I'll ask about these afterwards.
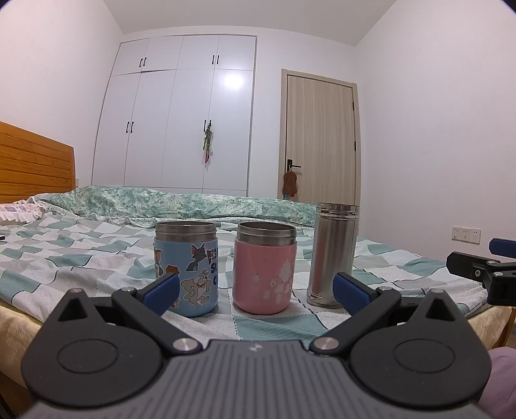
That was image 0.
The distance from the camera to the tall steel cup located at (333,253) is 1.0 feet.
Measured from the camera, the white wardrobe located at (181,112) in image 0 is 7.3 feet away.
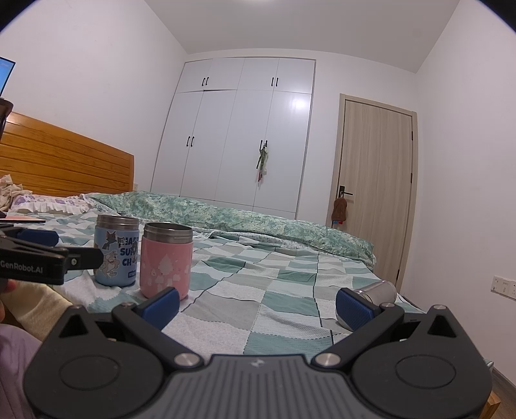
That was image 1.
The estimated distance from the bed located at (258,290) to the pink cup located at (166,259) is 0.7 feet.
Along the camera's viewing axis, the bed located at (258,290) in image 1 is 1.5 feet out.
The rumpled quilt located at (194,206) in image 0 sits 3.9 feet from the camera.
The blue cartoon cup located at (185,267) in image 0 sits 0.9 feet from the camera.
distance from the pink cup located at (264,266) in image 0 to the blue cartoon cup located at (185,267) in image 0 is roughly 0.3 feet
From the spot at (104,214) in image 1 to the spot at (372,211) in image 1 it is 7.4 feet.
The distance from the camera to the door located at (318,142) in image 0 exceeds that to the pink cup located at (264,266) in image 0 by 7.0 feet.
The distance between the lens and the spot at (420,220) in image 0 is 5.2 feet.
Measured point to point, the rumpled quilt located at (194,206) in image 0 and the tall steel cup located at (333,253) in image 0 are 3.2 feet apart.
